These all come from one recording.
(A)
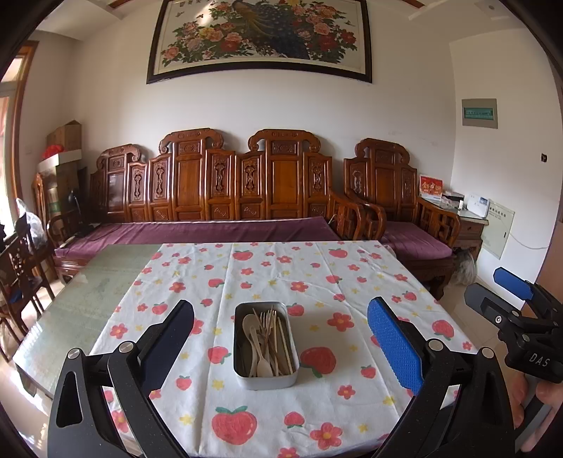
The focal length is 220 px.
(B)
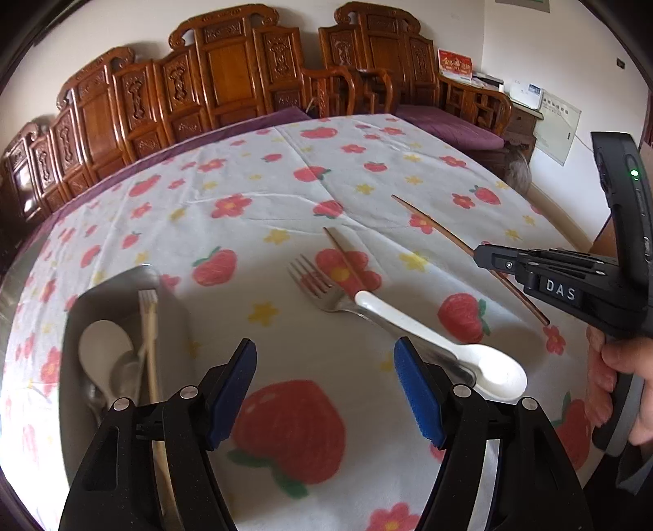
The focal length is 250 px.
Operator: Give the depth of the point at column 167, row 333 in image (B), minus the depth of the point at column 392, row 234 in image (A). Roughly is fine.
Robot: -1.1 m
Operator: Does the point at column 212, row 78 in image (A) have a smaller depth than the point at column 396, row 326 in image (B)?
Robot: no
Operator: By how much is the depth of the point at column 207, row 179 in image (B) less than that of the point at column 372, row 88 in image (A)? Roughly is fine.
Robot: 1.0 m
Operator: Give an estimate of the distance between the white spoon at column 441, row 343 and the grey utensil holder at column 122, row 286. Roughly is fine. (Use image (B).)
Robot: about 0.3 m
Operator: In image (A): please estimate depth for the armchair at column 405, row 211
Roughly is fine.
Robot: about 1.6 m
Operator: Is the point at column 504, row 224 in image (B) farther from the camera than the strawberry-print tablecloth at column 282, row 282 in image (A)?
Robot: no
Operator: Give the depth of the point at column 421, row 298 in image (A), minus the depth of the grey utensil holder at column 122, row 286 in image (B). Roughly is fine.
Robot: 0.4 m
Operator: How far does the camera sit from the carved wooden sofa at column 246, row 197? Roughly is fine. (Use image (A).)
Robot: about 1.5 m
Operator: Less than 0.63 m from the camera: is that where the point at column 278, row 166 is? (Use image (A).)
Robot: no
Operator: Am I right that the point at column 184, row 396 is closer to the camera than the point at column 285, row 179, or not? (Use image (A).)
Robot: yes
